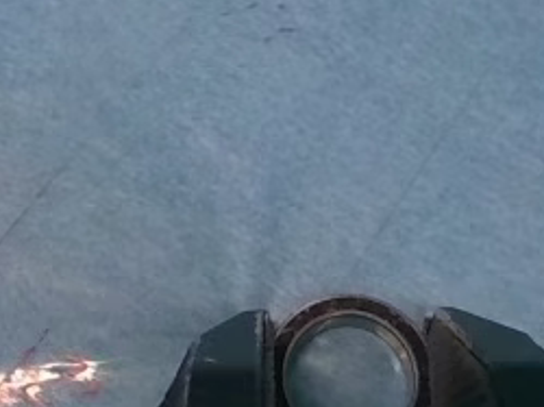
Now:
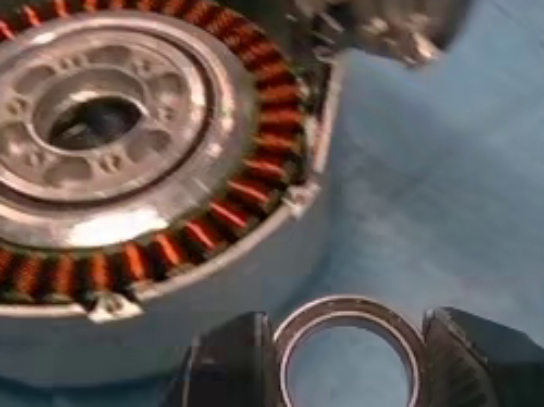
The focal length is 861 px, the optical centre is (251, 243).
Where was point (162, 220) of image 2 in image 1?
out of view
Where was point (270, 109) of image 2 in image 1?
out of view
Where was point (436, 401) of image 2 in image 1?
on the gripper
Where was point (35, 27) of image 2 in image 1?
out of view
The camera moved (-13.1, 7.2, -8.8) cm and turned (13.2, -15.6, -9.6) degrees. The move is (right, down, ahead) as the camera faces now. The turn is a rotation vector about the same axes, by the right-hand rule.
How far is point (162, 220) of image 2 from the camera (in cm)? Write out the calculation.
Match in image 1: out of view, so can't triangulate
Depth by eye ≈ 14.8 cm
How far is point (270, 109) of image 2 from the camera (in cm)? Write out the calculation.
Match in image 1: out of view, so can't triangulate
Depth by eye ≈ 16.2 cm
